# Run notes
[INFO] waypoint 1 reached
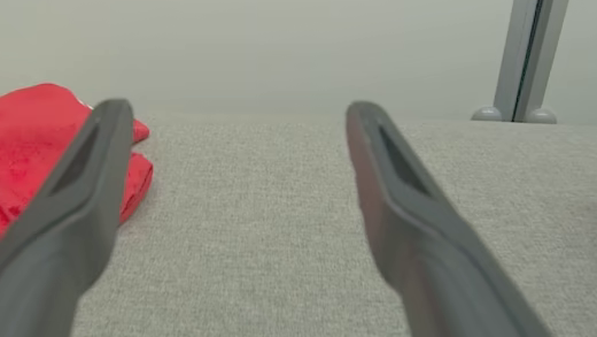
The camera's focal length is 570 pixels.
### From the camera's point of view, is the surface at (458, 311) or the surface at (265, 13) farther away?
the surface at (265, 13)

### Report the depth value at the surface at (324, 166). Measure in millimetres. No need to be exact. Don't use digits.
three hundred ninety-two millimetres

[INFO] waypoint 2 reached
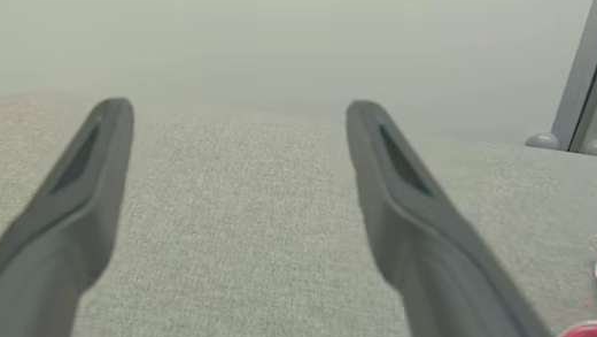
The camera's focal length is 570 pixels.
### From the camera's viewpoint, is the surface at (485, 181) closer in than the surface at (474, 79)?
yes

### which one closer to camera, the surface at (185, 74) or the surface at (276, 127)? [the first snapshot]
the surface at (276, 127)

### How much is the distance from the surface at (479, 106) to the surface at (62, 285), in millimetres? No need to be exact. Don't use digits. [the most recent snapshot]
seven hundred twenty-three millimetres

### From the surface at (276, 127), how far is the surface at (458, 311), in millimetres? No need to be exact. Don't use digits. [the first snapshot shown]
three hundred seventy-nine millimetres

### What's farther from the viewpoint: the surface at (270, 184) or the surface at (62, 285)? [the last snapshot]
the surface at (270, 184)

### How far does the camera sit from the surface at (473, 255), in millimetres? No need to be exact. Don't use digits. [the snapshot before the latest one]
seventy-five millimetres

